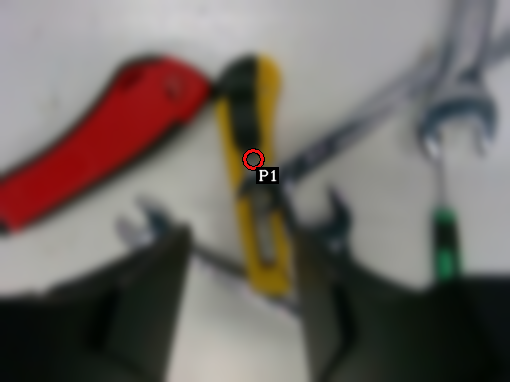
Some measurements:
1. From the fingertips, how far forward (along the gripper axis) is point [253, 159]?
3.3 cm
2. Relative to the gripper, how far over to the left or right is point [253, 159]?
0.6 cm right
